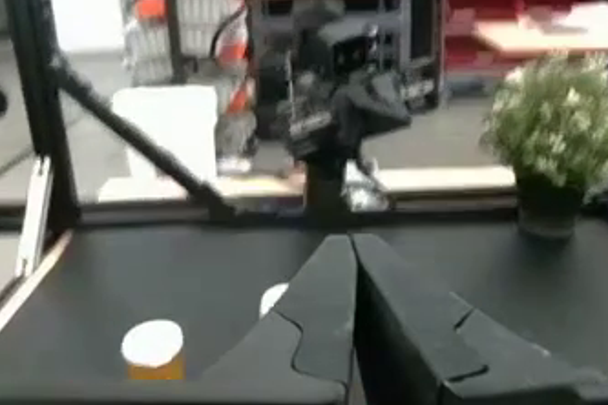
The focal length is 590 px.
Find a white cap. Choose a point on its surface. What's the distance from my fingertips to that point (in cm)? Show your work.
Where the fingertips would meet: pixel (348, 257), depth ≈ 10.9 cm
White cap: pixel (152, 342), depth ≈ 46.0 cm
Forward = object depth − fingertip depth = 46.0 − 10.9 = 35.1 cm
Right of the fingertips ≈ -11.9 cm
Down from the fingertips ≈ 12.6 cm
Straight-line distance = √(forward² + right² + down²) = √(35.1² + (-11.9)² + 12.6²) = 39.1 cm
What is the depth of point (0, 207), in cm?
84.9
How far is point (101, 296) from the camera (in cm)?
64.5
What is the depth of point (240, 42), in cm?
341.5
